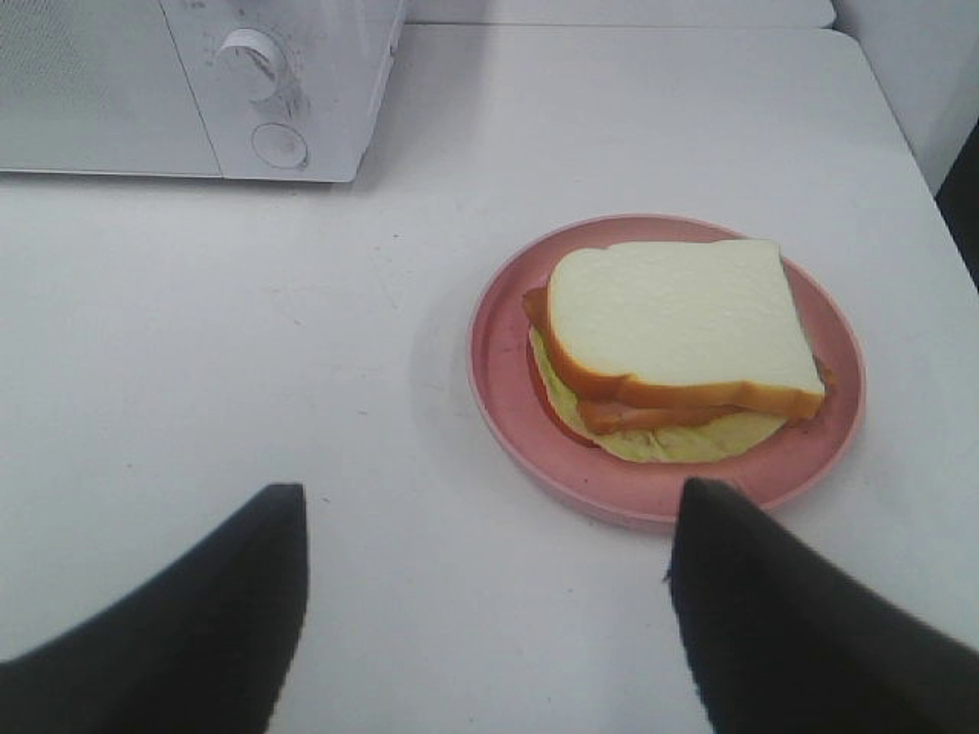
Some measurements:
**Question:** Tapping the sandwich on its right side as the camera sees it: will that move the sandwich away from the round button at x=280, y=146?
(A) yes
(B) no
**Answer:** B

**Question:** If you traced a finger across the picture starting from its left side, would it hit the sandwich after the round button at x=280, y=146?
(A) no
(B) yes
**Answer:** B

